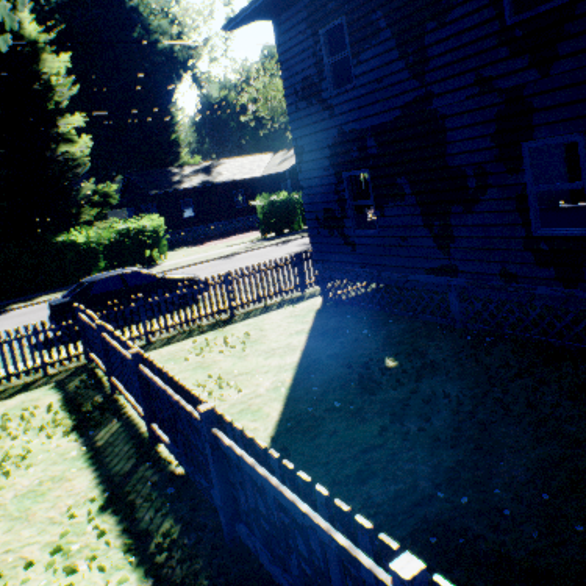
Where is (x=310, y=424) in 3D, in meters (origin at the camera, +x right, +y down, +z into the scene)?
(0.27, 1.90, 7.75)

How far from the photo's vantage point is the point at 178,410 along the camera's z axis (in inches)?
256

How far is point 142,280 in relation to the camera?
16.5 meters

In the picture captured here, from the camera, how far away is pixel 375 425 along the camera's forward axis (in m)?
7.35

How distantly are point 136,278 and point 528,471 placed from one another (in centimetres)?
1333

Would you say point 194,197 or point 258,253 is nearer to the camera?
point 258,253

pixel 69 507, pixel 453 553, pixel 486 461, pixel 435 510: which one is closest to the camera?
pixel 453 553

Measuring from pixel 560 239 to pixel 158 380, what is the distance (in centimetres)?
657

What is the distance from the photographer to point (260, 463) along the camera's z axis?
448 cm

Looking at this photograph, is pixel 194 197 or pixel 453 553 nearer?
pixel 453 553

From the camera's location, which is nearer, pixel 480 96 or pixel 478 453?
pixel 478 453

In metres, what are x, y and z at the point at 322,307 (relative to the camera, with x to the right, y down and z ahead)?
(0.84, 0.31, 14.06)

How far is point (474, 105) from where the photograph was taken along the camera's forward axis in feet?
28.1

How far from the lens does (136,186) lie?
147ft

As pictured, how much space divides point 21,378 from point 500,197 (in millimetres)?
11416

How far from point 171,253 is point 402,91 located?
1074 inches

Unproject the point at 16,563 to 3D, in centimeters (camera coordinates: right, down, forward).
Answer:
(-303, 290, 599)

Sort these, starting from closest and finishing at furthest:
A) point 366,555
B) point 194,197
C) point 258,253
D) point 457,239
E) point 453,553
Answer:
1. point 366,555
2. point 453,553
3. point 457,239
4. point 258,253
5. point 194,197

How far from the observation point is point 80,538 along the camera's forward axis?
6.19 m

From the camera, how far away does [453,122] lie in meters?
9.03

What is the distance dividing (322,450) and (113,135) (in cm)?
5793

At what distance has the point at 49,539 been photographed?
6278 mm

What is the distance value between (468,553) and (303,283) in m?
11.6
